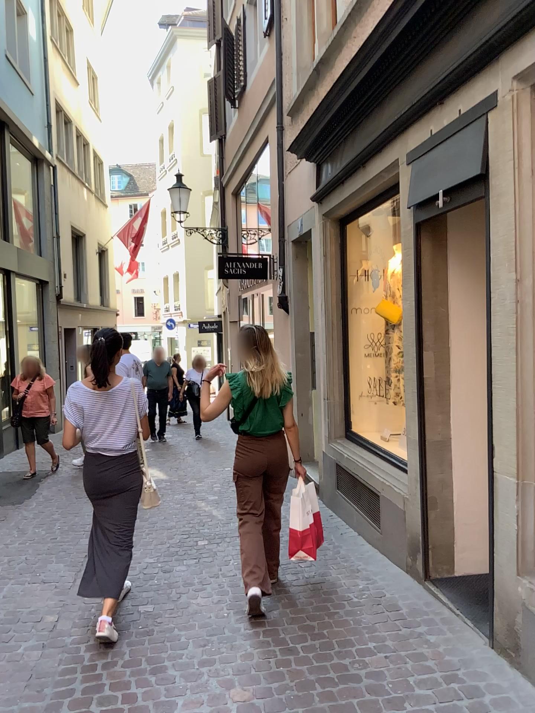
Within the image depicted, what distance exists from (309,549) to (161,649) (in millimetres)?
1083

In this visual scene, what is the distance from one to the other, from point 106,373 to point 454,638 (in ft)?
7.23

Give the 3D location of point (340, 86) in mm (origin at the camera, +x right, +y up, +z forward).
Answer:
(485, 1822, 4035)

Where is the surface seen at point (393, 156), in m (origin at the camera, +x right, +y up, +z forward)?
(0.76, 1.21, 3.63)

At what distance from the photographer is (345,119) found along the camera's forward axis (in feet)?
14.1

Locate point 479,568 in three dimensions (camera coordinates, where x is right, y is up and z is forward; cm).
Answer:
(127, -128, 357)

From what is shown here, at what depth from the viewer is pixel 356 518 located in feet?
15.6

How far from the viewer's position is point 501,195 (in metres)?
2.52

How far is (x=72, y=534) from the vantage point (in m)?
4.78

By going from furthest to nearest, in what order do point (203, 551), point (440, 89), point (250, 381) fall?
1. point (203, 551)
2. point (250, 381)
3. point (440, 89)

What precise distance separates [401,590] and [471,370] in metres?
1.34

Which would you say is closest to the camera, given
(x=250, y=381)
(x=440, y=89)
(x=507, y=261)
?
(x=507, y=261)

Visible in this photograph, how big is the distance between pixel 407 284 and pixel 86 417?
2.01 meters

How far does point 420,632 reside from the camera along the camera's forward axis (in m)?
2.93

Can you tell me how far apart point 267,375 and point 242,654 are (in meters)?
1.45

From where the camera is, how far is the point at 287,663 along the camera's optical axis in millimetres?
2752

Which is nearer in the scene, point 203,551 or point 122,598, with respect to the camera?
point 122,598

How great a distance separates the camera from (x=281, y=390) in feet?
11.5

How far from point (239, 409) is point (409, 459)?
1115mm

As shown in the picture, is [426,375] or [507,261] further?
[426,375]

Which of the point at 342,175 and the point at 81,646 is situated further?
the point at 342,175

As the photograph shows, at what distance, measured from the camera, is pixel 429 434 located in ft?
11.8

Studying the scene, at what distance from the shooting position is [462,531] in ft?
11.7
